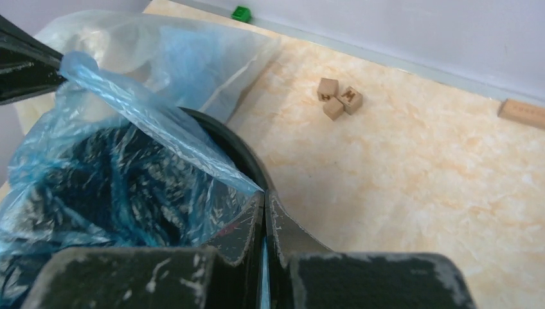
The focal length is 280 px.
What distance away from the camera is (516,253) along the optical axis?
1.162 ft

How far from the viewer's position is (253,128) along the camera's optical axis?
20.67 inches

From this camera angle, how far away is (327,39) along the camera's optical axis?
55.6 cm

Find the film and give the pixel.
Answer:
(148, 116)

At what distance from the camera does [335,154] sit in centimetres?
46.5

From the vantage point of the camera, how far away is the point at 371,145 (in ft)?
1.49

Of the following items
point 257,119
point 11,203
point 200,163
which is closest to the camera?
point 200,163

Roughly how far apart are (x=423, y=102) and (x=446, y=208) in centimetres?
17.4

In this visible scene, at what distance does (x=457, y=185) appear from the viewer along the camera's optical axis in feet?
1.31

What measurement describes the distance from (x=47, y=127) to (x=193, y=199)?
14.3 centimetres

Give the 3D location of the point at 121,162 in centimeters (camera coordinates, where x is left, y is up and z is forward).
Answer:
(15.0, -0.6, 27.3)

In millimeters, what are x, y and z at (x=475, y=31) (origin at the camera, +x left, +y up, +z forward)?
(-286, 176, 387)

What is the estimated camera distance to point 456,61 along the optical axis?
0.45 metres

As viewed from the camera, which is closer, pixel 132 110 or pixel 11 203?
pixel 132 110

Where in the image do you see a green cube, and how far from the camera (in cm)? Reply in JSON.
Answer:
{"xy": [241, 13], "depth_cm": 63.6}

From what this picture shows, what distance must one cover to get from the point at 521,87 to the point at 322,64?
0.32m

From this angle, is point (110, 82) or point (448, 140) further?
point (448, 140)

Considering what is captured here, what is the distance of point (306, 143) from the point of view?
486mm

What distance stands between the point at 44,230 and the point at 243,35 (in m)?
0.38
